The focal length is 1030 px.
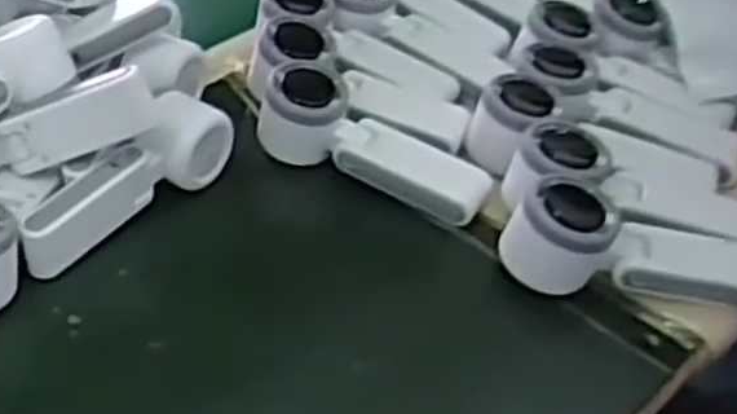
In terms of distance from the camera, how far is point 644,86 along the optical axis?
0.789 meters

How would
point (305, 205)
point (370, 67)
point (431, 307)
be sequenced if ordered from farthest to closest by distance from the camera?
1. point (370, 67)
2. point (305, 205)
3. point (431, 307)

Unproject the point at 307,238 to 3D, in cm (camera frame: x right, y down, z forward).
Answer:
(-4.0, 2.1, 67.2)

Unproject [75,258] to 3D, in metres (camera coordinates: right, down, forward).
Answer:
(-0.182, 0.032, 0.629)

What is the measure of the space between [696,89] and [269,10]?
1.052 feet

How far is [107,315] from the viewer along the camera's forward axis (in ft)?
1.969

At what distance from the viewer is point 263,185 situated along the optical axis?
0.712 meters

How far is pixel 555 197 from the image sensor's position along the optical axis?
2.081 feet

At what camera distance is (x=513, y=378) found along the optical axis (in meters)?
0.590

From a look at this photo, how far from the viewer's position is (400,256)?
664 millimetres

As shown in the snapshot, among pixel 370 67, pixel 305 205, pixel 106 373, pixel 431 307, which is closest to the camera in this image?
pixel 106 373

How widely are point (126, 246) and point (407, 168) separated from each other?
19.5 centimetres

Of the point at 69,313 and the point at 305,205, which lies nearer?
the point at 69,313

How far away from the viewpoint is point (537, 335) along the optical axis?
2.011 ft

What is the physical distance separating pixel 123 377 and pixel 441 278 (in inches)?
8.13

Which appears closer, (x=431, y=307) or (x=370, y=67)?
(x=431, y=307)

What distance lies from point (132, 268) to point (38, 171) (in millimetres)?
89

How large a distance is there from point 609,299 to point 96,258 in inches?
12.50

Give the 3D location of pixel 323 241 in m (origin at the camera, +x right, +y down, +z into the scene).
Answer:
(-0.029, 0.022, 0.672)

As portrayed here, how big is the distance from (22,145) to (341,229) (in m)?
0.213

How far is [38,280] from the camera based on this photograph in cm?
61.5

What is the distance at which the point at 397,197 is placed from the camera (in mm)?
705

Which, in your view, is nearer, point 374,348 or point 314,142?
point 374,348
